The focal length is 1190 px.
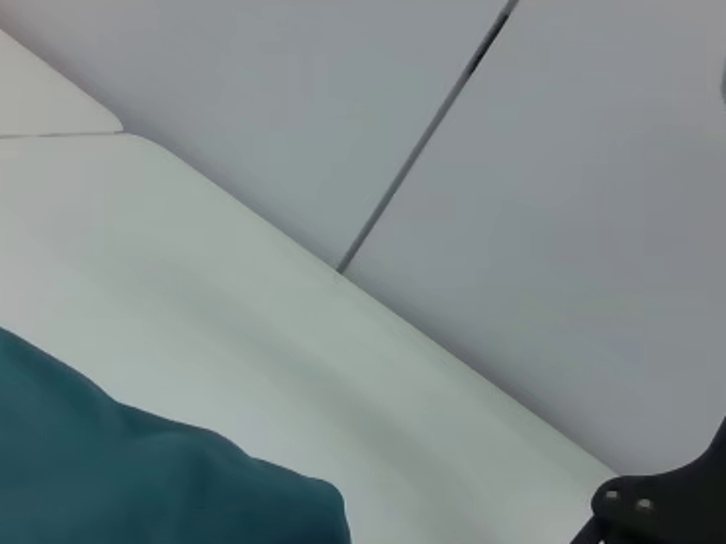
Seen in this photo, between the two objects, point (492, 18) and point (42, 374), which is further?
point (492, 18)

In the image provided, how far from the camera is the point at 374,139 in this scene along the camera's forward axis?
83.0 centimetres

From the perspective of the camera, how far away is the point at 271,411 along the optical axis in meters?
0.58

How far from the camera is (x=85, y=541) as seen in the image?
31.3cm

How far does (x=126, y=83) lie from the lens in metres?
0.88

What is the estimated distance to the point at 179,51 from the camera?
862 millimetres

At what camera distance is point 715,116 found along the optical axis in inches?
30.15

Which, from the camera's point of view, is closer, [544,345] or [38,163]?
[38,163]

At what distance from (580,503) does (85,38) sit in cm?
48.6

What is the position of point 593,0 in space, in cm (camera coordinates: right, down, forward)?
(14.2, -16.8, 77.8)

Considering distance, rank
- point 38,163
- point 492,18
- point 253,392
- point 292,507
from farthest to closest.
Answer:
point 492,18 > point 38,163 > point 253,392 > point 292,507

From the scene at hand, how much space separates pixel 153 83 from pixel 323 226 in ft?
0.54

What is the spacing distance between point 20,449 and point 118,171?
445mm

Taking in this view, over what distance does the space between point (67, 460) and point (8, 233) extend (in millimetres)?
269

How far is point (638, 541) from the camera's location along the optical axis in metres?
0.31

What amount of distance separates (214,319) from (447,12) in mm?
288

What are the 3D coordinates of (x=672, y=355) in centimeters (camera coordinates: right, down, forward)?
(19.8, 5.5, 79.3)

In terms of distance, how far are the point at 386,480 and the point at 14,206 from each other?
0.24m

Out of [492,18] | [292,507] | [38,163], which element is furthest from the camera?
[492,18]

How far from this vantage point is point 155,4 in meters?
0.86

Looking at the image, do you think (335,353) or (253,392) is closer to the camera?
(253,392)

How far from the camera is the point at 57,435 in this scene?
1.173 ft

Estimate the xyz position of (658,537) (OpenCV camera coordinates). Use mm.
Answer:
(73, 66, 302)
